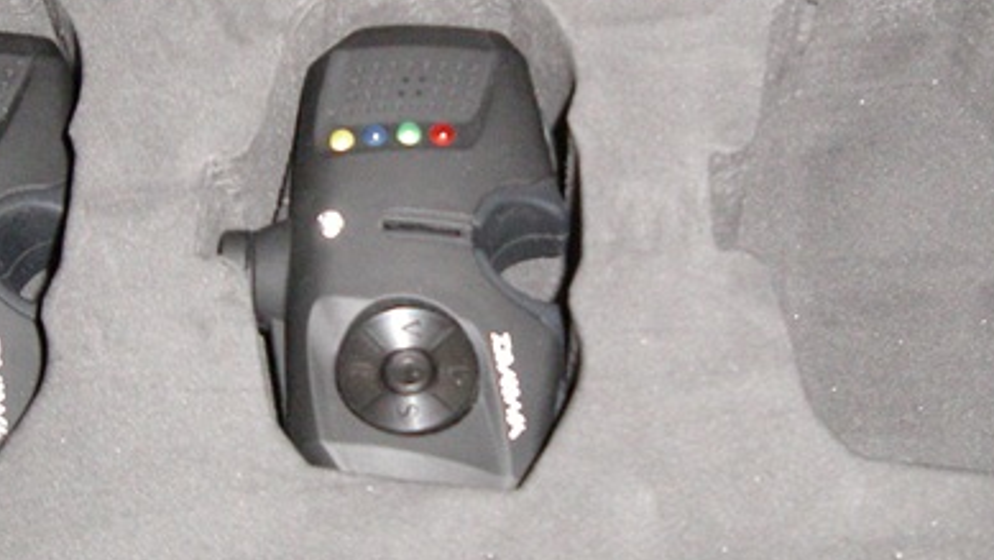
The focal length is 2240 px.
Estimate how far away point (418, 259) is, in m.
0.478
